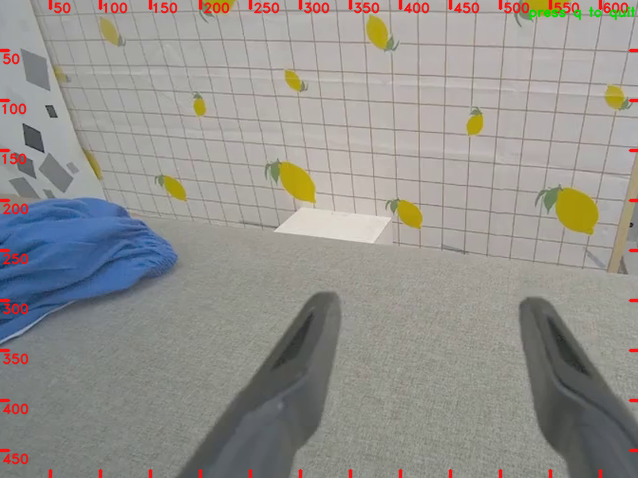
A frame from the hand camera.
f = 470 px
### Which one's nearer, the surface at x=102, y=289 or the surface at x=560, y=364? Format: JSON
{"estimate": "surface at x=560, y=364"}

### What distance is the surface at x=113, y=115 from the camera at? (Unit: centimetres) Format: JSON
{"estimate_cm": 119.2}

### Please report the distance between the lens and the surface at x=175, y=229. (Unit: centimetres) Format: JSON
{"estimate_cm": 55.5}

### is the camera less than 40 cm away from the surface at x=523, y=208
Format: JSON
{"estimate": false}

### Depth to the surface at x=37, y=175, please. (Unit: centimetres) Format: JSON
{"estimate_cm": 142.2}

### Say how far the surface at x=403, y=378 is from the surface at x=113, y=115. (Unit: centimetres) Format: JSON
{"estimate_cm": 110.1}

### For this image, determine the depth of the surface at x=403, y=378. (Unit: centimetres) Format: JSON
{"estimate_cm": 28.9}

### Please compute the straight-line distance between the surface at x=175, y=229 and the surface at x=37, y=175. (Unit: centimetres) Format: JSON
{"estimate_cm": 105.9}

